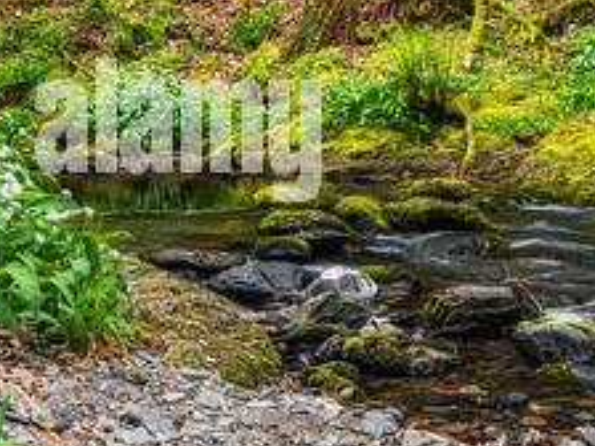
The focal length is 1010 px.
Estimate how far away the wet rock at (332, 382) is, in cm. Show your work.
Edges: (305, 370), (360, 388)
True span ≈ 33.2 cm
Span in the image = √((360 − 305)² + (388 − 370)²) = 58 px
Distance from the camera = focal length × true span / span in the image = 1010 × 33.2 / 58 = 578.1 cm
